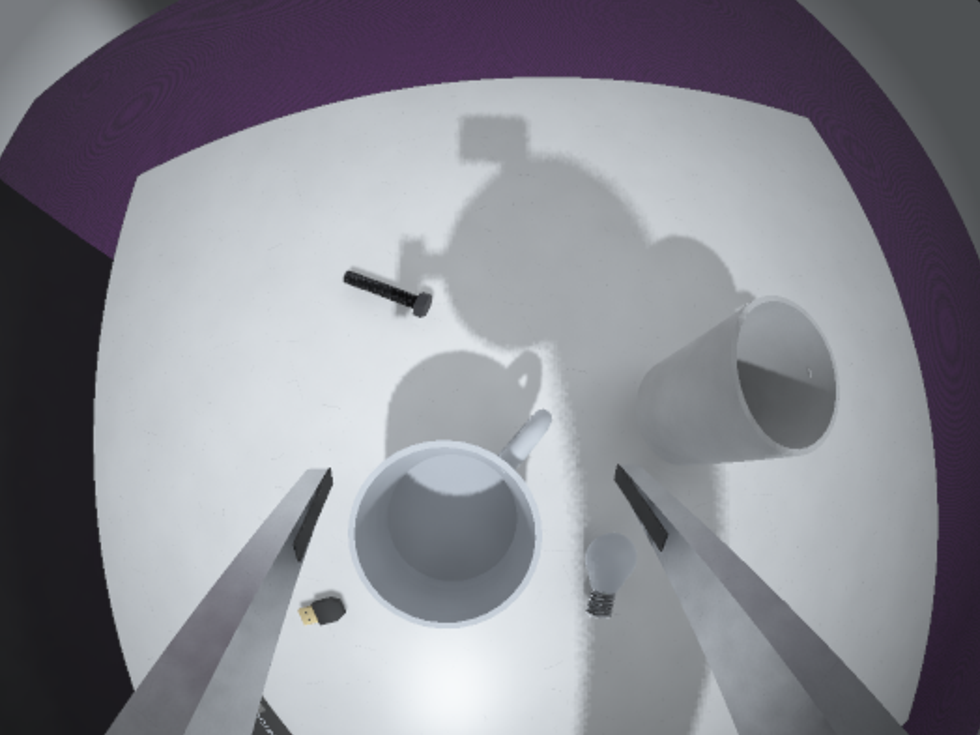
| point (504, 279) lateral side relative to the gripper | Right |
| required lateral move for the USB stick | Left |
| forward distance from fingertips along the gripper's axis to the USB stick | 6 cm |
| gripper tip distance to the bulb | 13 cm |
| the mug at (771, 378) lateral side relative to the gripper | Right |
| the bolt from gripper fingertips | 17 cm |
